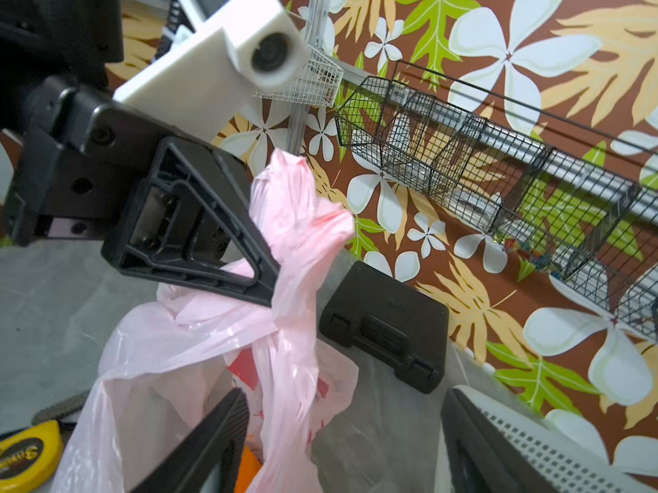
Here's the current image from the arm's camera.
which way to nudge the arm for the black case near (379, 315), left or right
right
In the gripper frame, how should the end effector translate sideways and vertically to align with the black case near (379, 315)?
right: 64 mm, then down: 254 mm
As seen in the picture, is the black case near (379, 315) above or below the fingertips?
above
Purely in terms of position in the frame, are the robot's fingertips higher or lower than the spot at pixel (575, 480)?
higher
